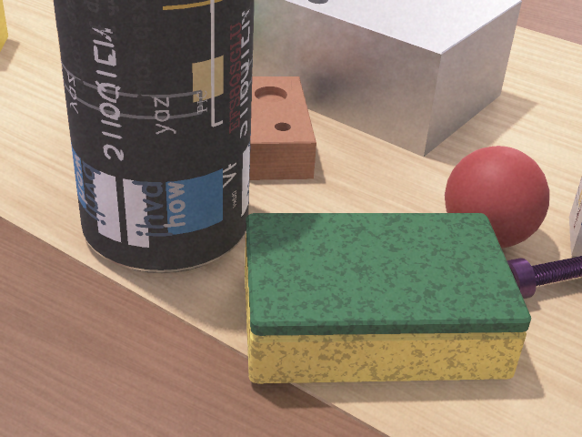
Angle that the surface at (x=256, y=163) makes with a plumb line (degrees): 0
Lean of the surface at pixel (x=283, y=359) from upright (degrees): 0
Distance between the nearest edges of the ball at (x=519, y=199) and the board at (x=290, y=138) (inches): 2
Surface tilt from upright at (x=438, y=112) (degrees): 0
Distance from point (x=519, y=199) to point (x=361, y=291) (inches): 3
